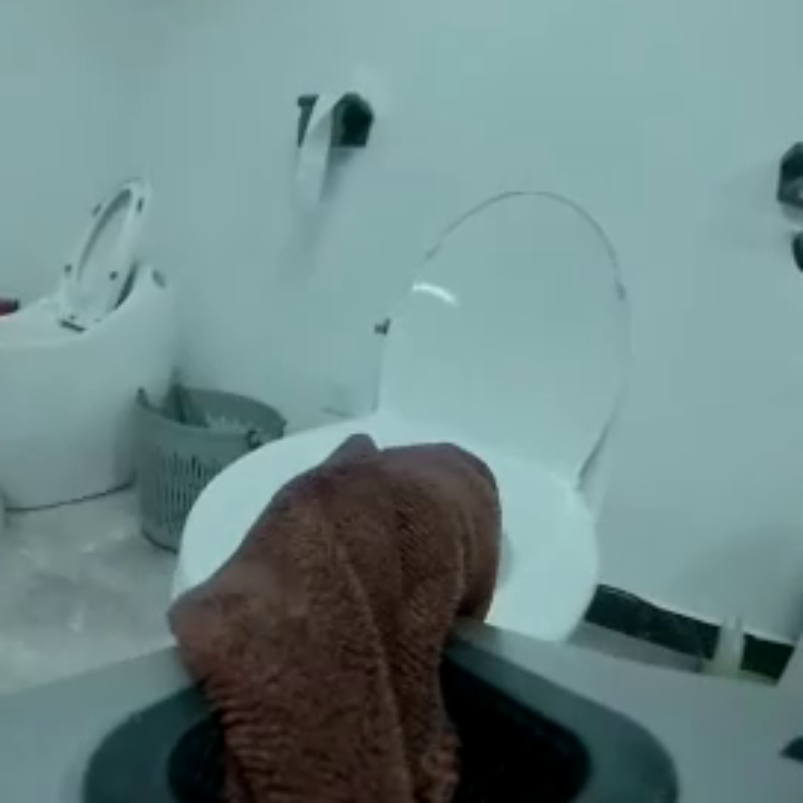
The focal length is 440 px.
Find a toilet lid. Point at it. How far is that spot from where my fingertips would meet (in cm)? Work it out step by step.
Where the fingertips would meet: pixel (395, 604), depth ≈ 11.0 cm
Toilet lid: pixel (506, 343), depth ≈ 64.6 cm
Ahead = object depth - fingertip depth = 64.6 - 11.0 = 53.6 cm
Right of the fingertips ≈ 20.3 cm
Down from the fingertips ≈ -13.7 cm
Total distance = sqrt(ahead^2 + right^2 + down^2) = sqrt(53.6^2 + 20.3^2 + (-13.7)^2) = 58.9 cm
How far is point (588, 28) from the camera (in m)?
0.80
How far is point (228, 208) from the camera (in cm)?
128.2
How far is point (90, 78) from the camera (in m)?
1.34
